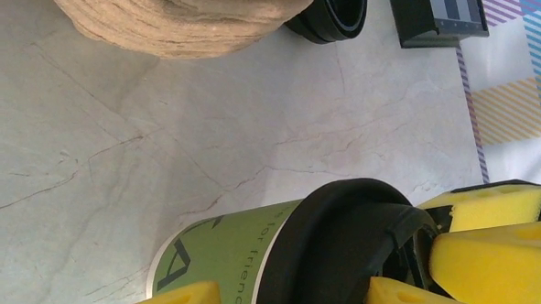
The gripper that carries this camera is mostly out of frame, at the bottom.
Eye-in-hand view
the cup at 229,254 left/right of gripper: Left.
jaw tips to the cup at 229,254 forward along the gripper's pointing direction: 3.0 cm.
